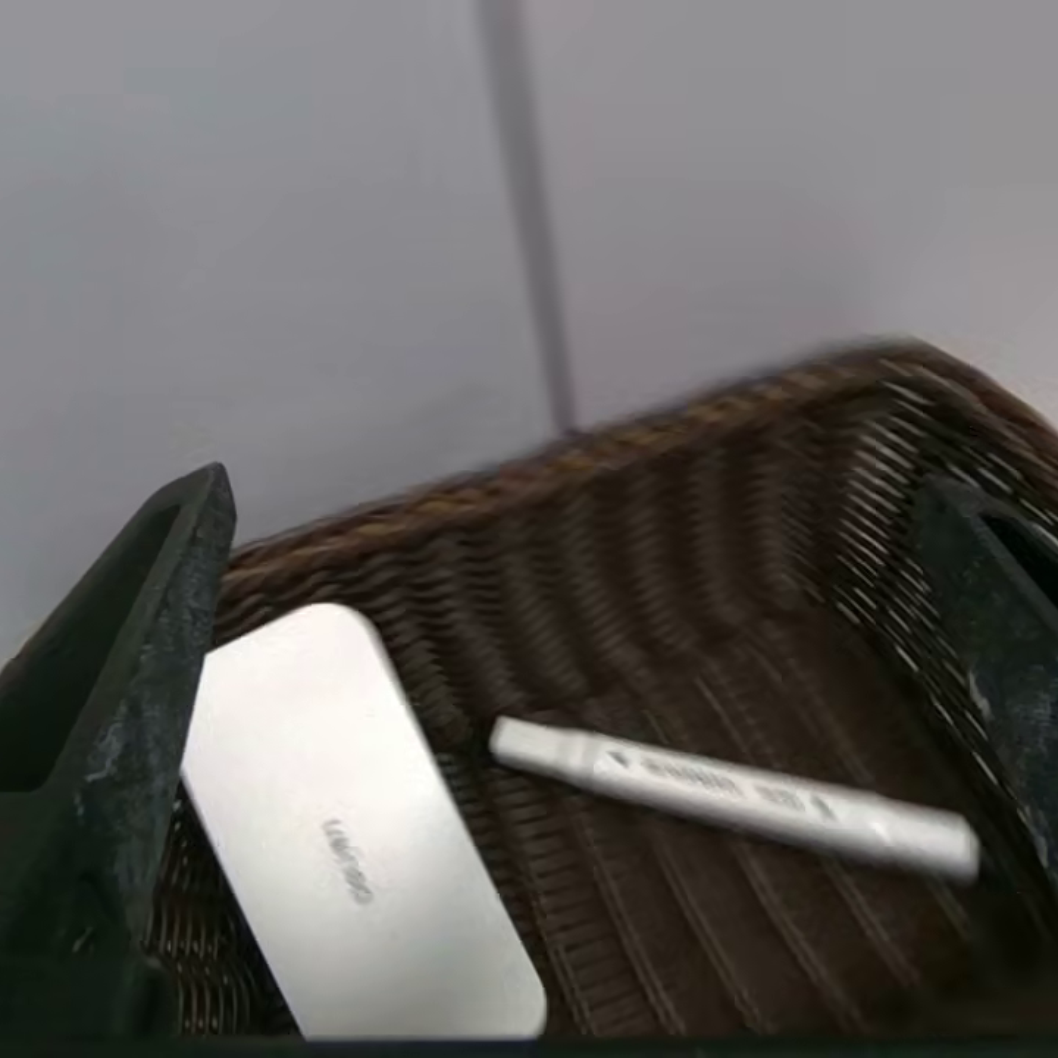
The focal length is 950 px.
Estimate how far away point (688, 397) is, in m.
0.277
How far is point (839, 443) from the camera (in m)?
0.288
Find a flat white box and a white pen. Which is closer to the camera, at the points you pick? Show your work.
Flat white box: at (359, 867), depth ≈ 23.7 cm
White pen: at (736, 795), depth ≈ 27.9 cm
Compare the depths: 23.7 < 27.9
Closer: flat white box
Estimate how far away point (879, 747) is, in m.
0.299
